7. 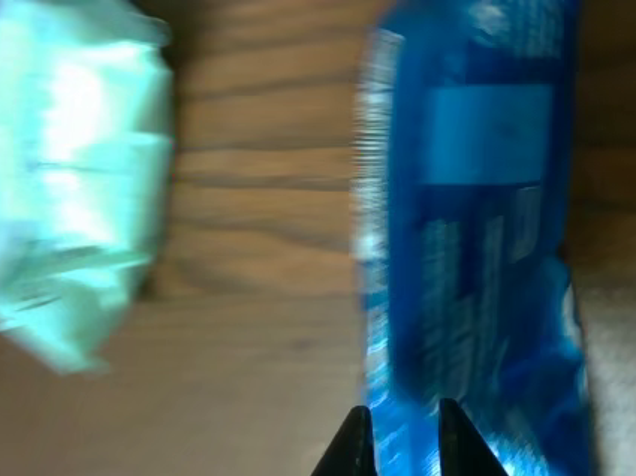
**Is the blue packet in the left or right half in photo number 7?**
right

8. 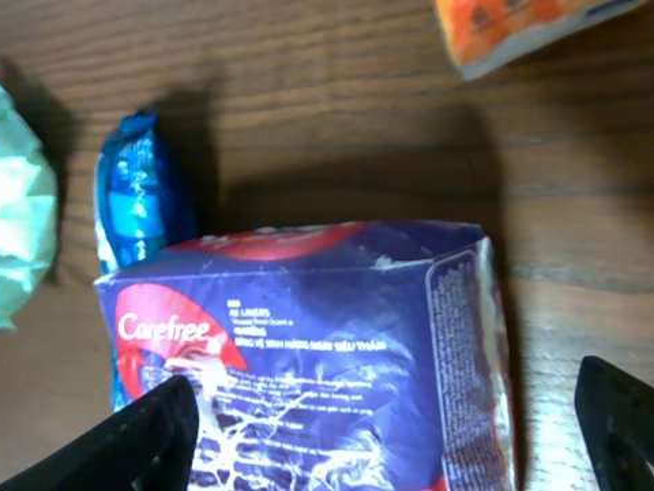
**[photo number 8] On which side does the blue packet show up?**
left

